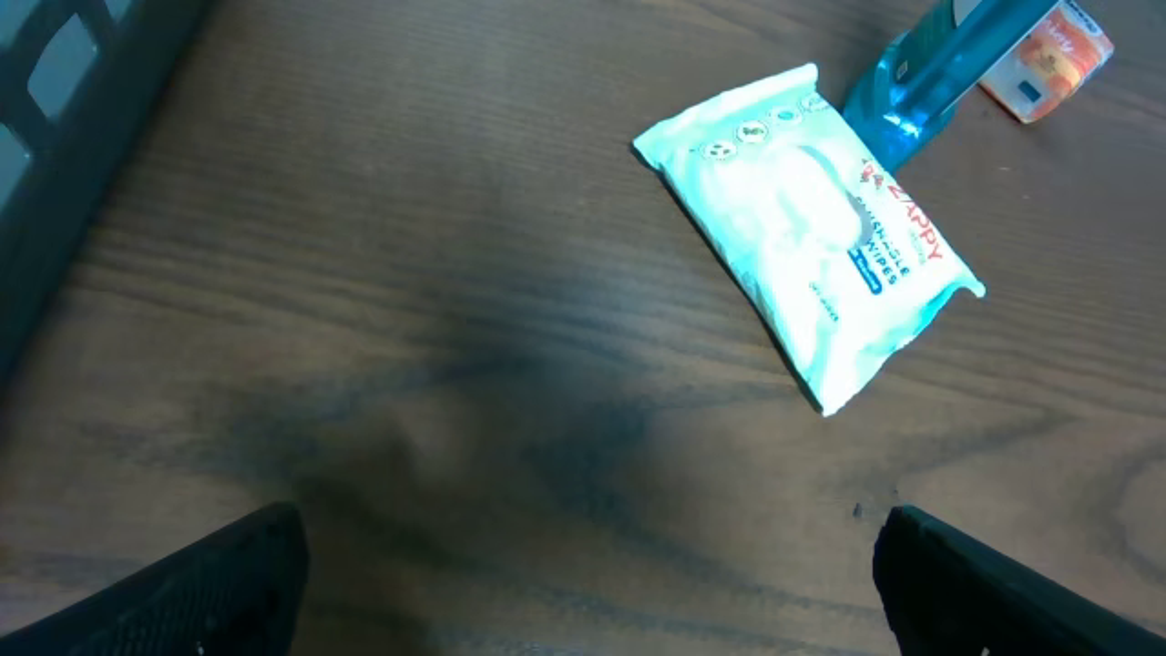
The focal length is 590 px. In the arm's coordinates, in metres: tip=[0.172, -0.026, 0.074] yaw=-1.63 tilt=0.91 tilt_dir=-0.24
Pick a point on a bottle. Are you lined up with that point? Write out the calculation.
Bottle: at (937, 61)
Where the gripper would land if it went straight down: (514, 565)
Error right in the picture ≈ 0.144 m
Error up in the picture ≈ 0.182 m
Picture right, in the arm's axes = (cos(yaw), sin(yaw)) = (cos(-1.63), sin(-1.63)) = (-0.059, -0.998)
Picture up, in the arm's axes = (-sin(yaw), cos(yaw)) = (0.998, -0.059)
Move = error right * picture right + error up * picture up = 0.144 * (-0.059, -0.998) + 0.182 * (0.998, -0.059) = (0.173, -0.154) m
Goal = tip + move = (0.172, -0.026) + (0.173, -0.154) = (0.345, -0.180) m
Distance to move = sqrt(0.173^2 + (-0.154)^2) = 0.232 m
Lined up (within 0.02 m)? 0.232 >= 0.02, so no
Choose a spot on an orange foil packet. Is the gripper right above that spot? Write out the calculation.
Orange foil packet: at (1043, 71)
Where the gripper would land if it went straight down: (514, 565)
Error right in the picture ≈ 0.248 m
Error up in the picture ≈ 0.236 m
Picture right, in the arm's axes = (cos(yaw), sin(yaw)) = (cos(-1.63), sin(-1.63)) = (-0.059, -0.998)
Picture up, in the arm's axes = (-sin(yaw), cos(yaw)) = (0.998, -0.059)
Move = error right * picture right + error up * picture up = 0.248 * (-0.059, -0.998) + 0.236 * (0.998, -0.059) = (0.221, -0.261) m
Goal = tip + move = (0.172, -0.026) + (0.221, -0.261) = (0.393, -0.287) m
Distance to move = sqrt(0.221^2 + (-0.261)^2) = 0.342 m
Lined up (within 0.02 m)? 0.342 >= 0.02, so no
